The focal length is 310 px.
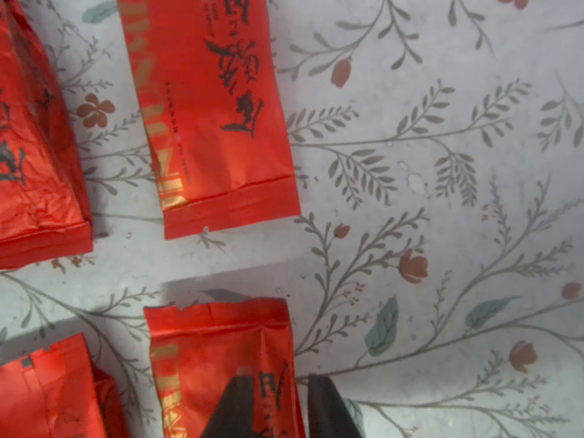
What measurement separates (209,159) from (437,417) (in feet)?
0.440

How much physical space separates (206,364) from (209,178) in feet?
0.209

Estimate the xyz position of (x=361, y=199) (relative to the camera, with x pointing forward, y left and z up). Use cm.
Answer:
(12.9, -2.8, 0.8)

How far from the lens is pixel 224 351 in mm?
110

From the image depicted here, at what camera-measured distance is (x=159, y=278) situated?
126 millimetres

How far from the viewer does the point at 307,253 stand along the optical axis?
129 millimetres

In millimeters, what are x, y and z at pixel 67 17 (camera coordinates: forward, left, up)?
(124, 93, 78)

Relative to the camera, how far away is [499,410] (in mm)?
132

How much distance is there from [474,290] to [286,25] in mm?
128

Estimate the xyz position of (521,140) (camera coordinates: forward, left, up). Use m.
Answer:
(0.132, -0.095, 0.030)

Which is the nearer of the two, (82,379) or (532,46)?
(82,379)

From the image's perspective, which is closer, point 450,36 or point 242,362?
point 242,362

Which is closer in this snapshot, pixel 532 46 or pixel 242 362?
pixel 242 362

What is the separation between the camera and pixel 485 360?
0.432 ft

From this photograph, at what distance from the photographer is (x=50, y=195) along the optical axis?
0.111 metres

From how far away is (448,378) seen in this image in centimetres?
13.1

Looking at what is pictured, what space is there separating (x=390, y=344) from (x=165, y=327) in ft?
0.295

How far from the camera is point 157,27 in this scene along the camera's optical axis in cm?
11.1

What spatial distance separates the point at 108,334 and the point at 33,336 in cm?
3.1

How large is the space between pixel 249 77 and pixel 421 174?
7.7 cm

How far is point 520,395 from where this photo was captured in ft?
0.433
